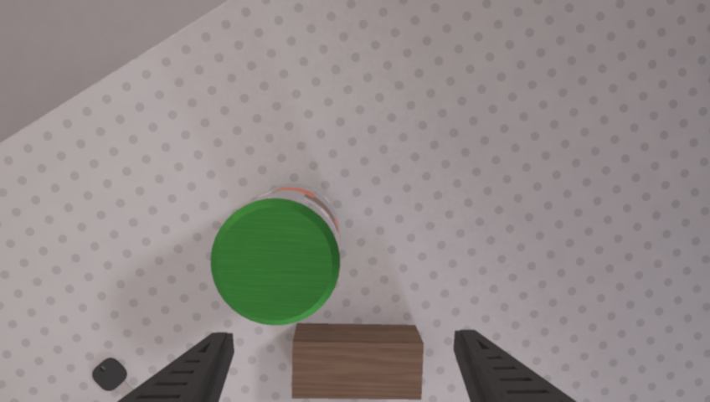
camera-to-pixel (552, 7) distance: 0.37 m
camera-to-pixel (152, 291) distance: 0.38 m
camera-to-key at (111, 376) distance: 0.39 m
camera-to-block at (357, 362) distance: 0.36 m
camera-to-can at (278, 255) distance: 0.26 m
camera-to-pixel (527, 221) distance: 0.39 m
